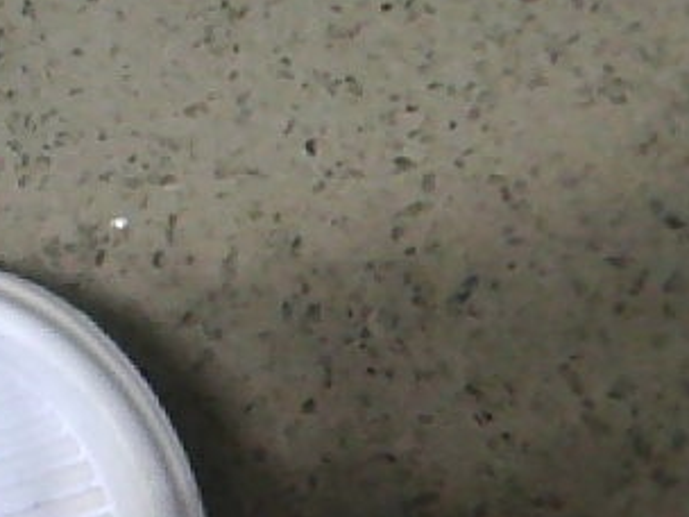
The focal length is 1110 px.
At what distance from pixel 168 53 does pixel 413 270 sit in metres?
0.063

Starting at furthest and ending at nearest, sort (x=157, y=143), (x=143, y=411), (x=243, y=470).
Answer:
(x=157, y=143)
(x=243, y=470)
(x=143, y=411)

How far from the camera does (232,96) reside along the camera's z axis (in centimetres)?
20.3

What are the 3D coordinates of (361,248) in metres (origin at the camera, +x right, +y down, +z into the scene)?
(0.003, -0.002, 0.190)

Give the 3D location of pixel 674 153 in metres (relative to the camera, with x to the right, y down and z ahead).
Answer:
(0.054, -0.017, 0.190)

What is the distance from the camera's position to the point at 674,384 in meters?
0.178

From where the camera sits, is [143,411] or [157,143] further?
[157,143]

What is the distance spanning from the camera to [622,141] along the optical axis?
0.192 metres

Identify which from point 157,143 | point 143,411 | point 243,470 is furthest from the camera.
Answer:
point 157,143

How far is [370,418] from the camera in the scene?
181mm

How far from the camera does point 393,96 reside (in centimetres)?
19.9

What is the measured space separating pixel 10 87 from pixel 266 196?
0.182 feet

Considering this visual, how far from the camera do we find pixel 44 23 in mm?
212

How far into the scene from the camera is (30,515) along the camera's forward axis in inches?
6.43

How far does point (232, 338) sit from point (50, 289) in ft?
0.114

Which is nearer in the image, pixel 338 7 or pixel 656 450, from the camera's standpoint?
pixel 656 450

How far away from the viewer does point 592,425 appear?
0.580 feet

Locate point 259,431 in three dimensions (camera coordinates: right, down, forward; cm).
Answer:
(-1.4, 2.9, 18.2)

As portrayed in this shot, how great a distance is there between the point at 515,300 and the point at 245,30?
0.071 meters

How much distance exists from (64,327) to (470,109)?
8.0 cm

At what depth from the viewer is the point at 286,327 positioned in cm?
18.7

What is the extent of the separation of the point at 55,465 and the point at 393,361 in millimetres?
57

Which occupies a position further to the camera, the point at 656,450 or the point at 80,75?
the point at 80,75
